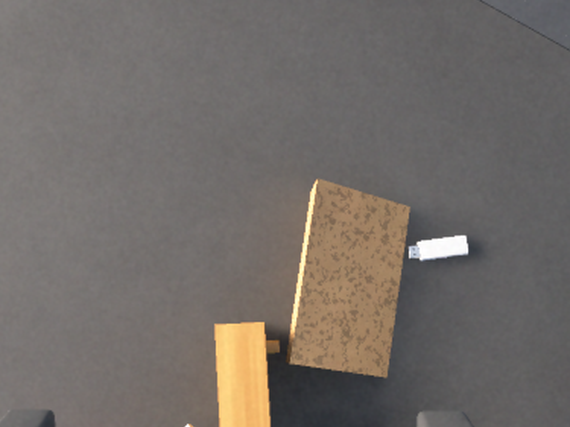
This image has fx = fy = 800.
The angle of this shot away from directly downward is 10 deg.
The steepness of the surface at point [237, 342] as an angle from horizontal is 0 deg.
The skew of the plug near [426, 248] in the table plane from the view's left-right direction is 8 deg.
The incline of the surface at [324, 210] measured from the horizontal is 32 deg.
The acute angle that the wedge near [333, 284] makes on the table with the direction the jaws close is 81 deg.
